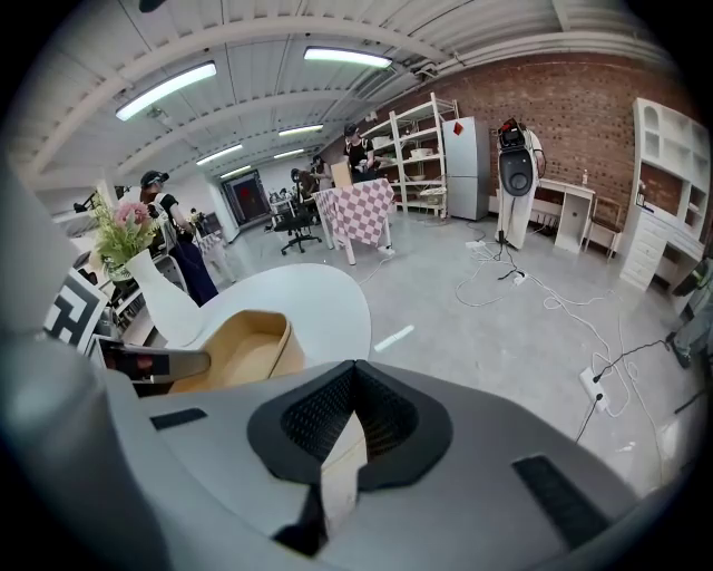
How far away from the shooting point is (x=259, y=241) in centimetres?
383.3

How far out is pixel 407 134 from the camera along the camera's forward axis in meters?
2.308

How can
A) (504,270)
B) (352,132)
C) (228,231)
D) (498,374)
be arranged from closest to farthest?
1. (498,374)
2. (504,270)
3. (352,132)
4. (228,231)

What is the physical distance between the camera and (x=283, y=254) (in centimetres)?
249.8

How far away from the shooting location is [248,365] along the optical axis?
0.584ft

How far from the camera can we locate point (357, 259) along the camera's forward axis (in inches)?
72.09

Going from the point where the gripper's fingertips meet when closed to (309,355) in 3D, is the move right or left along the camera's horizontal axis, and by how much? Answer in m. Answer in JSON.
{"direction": "left", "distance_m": 0.055}

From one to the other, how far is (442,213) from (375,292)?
1.976 meters

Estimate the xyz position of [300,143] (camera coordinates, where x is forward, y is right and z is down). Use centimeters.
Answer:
(479.3, -204.9, -489.5)

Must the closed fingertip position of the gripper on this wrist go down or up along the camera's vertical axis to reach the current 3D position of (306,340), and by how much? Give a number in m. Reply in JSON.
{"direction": "down", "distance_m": 0.028}

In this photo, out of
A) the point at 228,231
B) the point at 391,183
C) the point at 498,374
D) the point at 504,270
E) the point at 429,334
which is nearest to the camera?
the point at 498,374

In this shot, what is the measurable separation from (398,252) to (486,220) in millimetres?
1687

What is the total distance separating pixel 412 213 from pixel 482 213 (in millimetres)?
1242

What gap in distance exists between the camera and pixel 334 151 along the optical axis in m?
5.071

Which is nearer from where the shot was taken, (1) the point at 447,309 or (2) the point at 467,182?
(1) the point at 447,309

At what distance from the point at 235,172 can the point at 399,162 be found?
5.408m

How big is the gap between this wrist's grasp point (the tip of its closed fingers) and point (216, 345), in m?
0.182

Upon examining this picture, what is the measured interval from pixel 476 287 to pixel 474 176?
1.751 metres

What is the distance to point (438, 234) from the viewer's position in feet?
6.474

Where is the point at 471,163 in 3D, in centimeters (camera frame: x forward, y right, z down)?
(171.1, 151.0, -157.4)

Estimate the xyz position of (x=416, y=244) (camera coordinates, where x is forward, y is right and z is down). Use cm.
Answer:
(185.3, 66.5, -42.4)

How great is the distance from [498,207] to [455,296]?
221.9 cm

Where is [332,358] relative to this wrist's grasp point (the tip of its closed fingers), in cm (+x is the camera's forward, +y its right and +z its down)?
(8.4, -2.4, 4.0)

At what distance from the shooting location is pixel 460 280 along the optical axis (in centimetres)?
120.0

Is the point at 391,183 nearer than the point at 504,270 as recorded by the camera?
No

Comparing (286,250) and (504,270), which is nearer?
(504,270)

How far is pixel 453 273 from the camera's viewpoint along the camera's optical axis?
1.284 metres
